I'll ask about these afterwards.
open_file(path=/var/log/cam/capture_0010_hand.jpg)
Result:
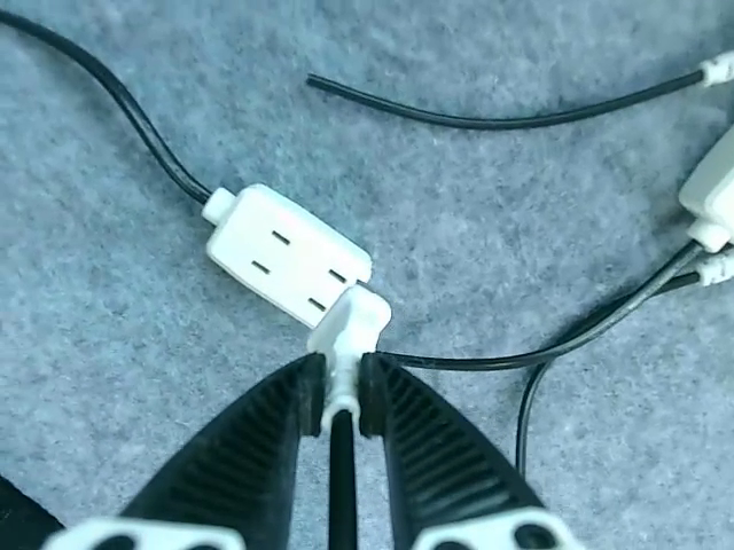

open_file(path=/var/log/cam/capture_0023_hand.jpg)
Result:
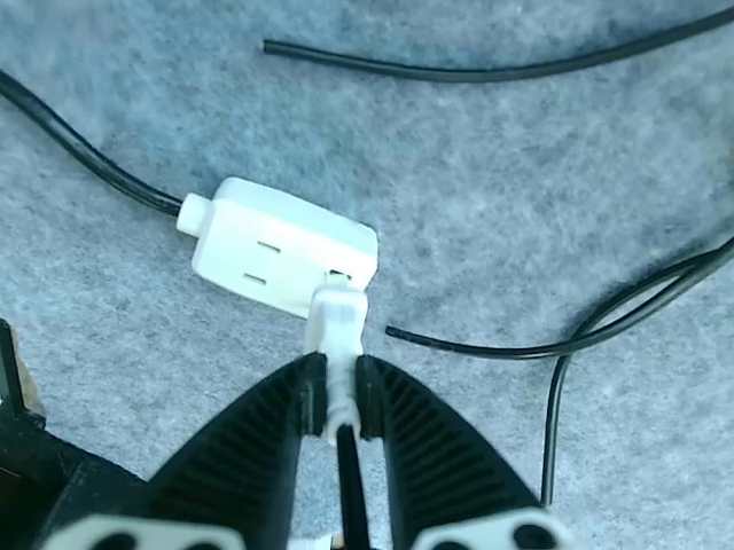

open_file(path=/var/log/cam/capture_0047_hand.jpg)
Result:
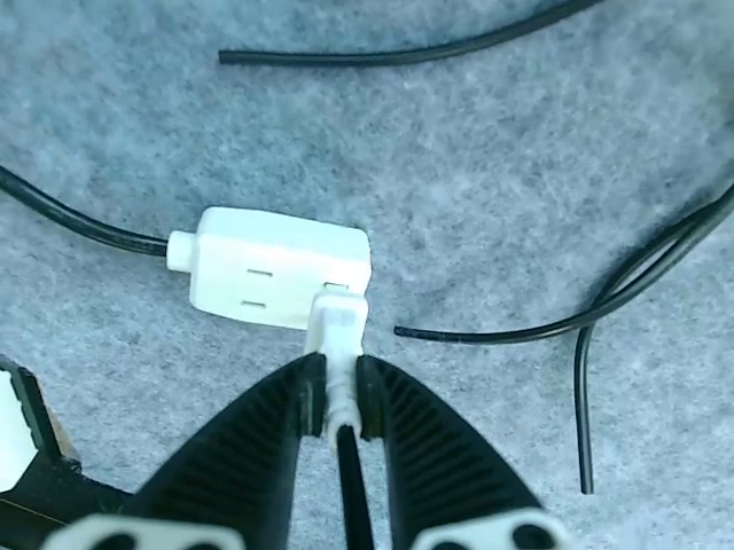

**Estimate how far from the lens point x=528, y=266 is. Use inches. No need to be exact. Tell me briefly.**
Point x=528, y=266 lies at roughly 6 in from the camera.

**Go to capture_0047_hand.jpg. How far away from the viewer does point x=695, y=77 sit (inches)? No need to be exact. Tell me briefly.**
The image puts point x=695, y=77 at a depth of 4 in.

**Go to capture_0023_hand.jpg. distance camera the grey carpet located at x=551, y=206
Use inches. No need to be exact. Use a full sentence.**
The grey carpet located at x=551, y=206 appears at a camera distance of 6 in.

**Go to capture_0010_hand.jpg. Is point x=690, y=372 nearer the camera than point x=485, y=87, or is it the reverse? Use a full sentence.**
From the camera's viewpoint, the closer of point x=690, y=372 and point x=485, y=87 is point x=485, y=87.

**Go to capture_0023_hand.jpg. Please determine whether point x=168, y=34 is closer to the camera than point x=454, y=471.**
no

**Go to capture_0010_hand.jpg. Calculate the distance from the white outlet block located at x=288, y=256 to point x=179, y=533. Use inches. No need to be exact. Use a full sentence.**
In the real scene, the white outlet block located at x=288, y=256 and point x=179, y=533 are separated by 4 in, point to point.

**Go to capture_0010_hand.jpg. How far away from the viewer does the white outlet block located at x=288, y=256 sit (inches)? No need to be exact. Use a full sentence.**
Along the camera's viewing axis, the white outlet block located at x=288, y=256 is 6 in out.

